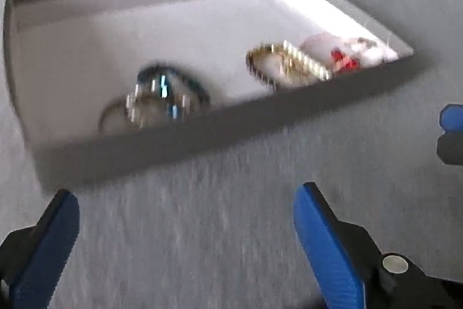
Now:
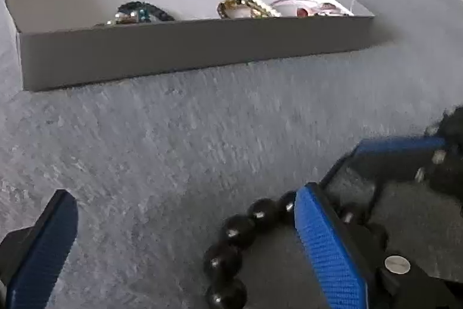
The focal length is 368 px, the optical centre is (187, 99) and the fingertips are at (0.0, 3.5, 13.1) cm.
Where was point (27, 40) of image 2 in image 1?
[36, 156]
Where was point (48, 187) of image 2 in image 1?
[77, 307]
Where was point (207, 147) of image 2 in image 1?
[241, 249]
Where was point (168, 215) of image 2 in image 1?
out of view
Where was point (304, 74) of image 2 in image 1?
[342, 132]
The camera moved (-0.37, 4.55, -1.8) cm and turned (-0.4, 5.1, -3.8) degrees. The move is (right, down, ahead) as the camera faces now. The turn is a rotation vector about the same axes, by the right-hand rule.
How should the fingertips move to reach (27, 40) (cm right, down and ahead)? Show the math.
Same point in image 1: (36, 156)
Lens distortion: significant, but it mostly cancels in the depth
Corrected for the turn = (36, 156) rotated by (0.4, -5.1, 3.8) degrees = (-7, 144)
Disparity in y = 144 − 40 = 104 px
Pixels from centre = 144 − 99 = 45 px
Depth = (focal length × move down − pixels from centre × move ahead) / disparity = (368 × 4.55 − 45 × (-1.8)) / 104 = (1674.4 − (-81)) / 104 = 1755.4 / 104 = 16.9 cm
Right of the camera ≈ -8.0 cm
Down from the camera ≈ -2.9 cm
From the fingertips = (right, down, depth) − fingertips = (-8.0, -2.9, 16.9) − (0.0, 3.5, 13.1) = (-8.0, -6.4, 3.8) cm
Would closing now pinch that exact spot? no
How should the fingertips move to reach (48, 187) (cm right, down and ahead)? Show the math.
Same point in image 1: (77, 307)
Lens distortion: too large to triangulate
Estimated depth ≈ 14.3 cm
Right of the camera ≈ -5.8 cm
Down from the camera ≈ 3.7 cm
From the fingertips = (right, down, depth) − fingertips = (-5.8, 3.7, 14.3) − (0.0, 3.5, 13.1) = (-5.8, 0.2, 1.2) cm
Would closing now pinch that exact spot? no
